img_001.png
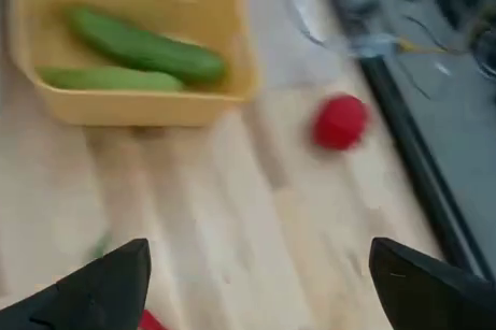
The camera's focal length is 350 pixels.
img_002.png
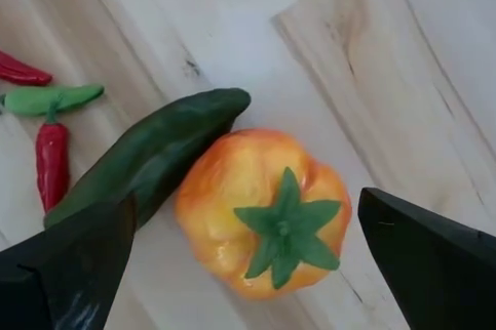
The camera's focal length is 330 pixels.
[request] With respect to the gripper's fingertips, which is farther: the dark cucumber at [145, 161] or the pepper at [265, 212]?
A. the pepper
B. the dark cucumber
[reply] B.
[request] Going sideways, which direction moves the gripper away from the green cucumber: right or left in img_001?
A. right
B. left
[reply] A.
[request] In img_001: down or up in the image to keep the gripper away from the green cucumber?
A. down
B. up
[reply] A.
